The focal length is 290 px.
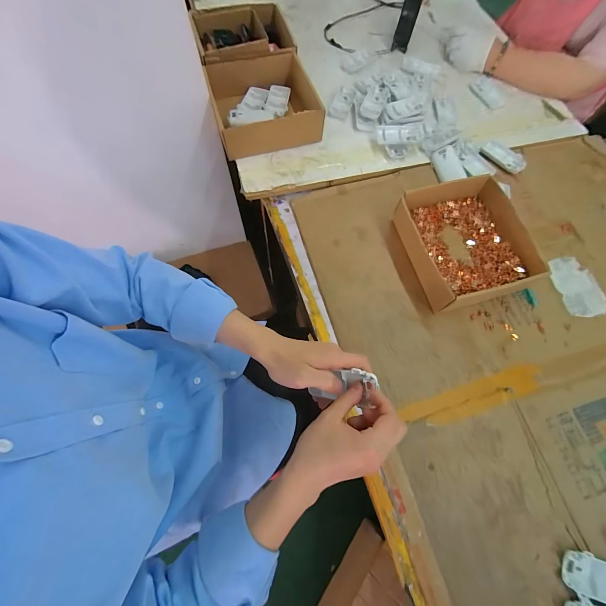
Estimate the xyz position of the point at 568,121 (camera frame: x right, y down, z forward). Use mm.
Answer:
(607, -413, 665)

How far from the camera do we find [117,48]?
487mm

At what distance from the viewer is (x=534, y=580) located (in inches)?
14.10

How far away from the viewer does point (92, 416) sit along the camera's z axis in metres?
0.273

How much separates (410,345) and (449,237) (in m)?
0.231

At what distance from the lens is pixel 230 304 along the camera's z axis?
40.1 cm

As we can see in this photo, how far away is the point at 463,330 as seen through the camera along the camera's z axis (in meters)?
0.486

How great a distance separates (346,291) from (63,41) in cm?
61.3

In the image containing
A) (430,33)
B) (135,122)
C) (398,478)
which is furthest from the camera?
(430,33)

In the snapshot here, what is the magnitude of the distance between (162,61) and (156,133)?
16.6 cm

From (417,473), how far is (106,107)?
85.0cm

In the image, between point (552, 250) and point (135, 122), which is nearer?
point (552, 250)

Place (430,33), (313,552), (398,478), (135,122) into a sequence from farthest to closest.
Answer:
(313,552)
(430,33)
(135,122)
(398,478)

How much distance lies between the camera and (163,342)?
0.476 meters

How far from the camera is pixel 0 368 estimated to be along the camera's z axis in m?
0.222

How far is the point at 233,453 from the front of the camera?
0.447 m

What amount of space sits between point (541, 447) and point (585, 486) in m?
0.065

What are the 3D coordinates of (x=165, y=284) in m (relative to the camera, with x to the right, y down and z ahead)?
(-0.184, -0.024, 0.385)

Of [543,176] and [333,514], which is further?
[333,514]

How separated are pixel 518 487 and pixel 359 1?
1.165 meters

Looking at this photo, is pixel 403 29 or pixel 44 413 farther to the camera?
pixel 403 29

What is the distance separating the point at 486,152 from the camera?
613 mm

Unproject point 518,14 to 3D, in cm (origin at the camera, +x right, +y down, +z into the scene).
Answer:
(56.0, -74.8, 76.1)
